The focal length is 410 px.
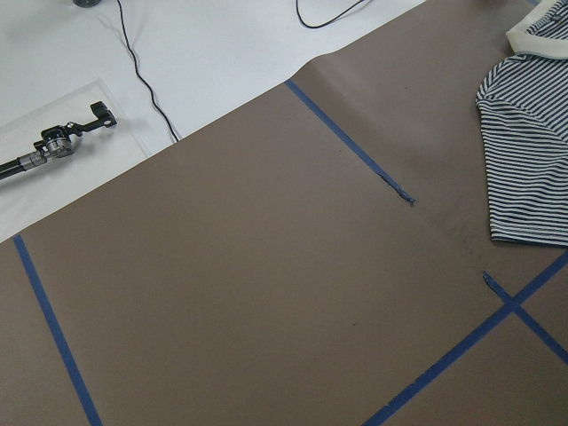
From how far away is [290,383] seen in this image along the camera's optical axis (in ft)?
1.32

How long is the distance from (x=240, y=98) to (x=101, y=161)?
0.26m

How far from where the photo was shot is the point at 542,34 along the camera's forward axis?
0.60m

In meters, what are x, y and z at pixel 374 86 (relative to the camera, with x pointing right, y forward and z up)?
(0.125, 0.575, 0.180)

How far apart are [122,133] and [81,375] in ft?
1.37

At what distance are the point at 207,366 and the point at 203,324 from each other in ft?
0.14

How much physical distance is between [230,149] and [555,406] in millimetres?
446

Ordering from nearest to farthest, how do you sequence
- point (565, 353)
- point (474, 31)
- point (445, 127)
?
1. point (565, 353)
2. point (445, 127)
3. point (474, 31)

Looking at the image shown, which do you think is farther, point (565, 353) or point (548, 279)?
point (548, 279)

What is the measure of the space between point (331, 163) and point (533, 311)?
0.897ft

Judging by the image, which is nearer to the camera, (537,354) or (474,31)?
(537,354)

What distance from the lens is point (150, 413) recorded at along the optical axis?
1.309 ft

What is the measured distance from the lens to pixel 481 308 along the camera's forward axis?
42.6cm

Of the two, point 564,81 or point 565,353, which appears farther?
point 564,81

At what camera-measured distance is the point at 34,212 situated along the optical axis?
634 mm

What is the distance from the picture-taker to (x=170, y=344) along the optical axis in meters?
0.43

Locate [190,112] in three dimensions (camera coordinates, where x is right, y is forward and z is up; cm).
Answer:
(-16.2, 71.3, 17.8)

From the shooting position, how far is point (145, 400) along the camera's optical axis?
0.40m

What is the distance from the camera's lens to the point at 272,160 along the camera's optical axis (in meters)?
0.53

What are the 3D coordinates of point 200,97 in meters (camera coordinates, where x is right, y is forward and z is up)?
(-0.149, 0.728, 0.208)

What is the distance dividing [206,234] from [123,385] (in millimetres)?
178

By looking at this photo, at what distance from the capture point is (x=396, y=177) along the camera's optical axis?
1.656 feet

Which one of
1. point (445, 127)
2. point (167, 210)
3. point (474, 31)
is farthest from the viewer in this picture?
point (474, 31)
